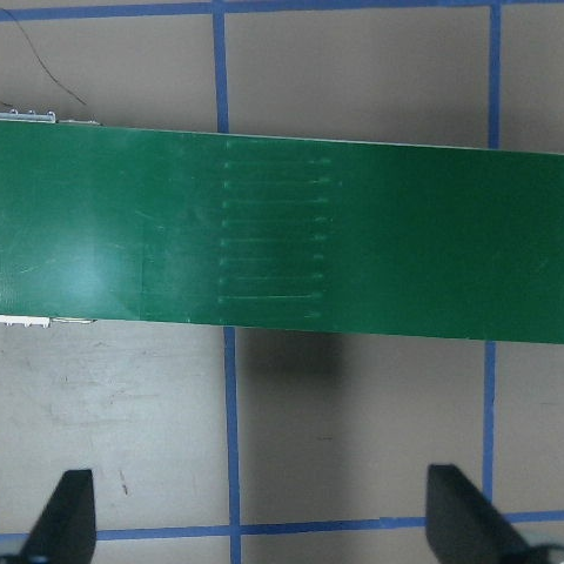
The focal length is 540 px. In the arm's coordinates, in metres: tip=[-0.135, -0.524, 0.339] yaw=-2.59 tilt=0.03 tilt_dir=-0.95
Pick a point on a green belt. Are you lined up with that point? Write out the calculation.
Green belt: at (91, 222)
Spot straight below the gripper: (230, 329)
Offset right in the image ≈ -0.108 m
Offset up in the image ≈ 0.085 m
Image right, in the arm's axes = (cos(yaw), sin(yaw)) = (cos(-2.59), sin(-2.59)) = (-0.852, -0.524)
Image up, in the arm's axes = (-sin(yaw), cos(yaw)) = (0.524, -0.852)
Move = offset right × image right + offset up × image up = -0.108 × (-0.852, -0.524) + 0.085 × (0.524, -0.852) = (0.137, -0.016) m
Goal = tip + move = (-0.135, -0.524) + (0.137, -0.016) = (0.002, -0.540) m
Length of the move = √(0.137² + (-0.016)²) = 0.138 m
Lined up (within 0.02 m)? 0.138 ≥ 0.02, so no
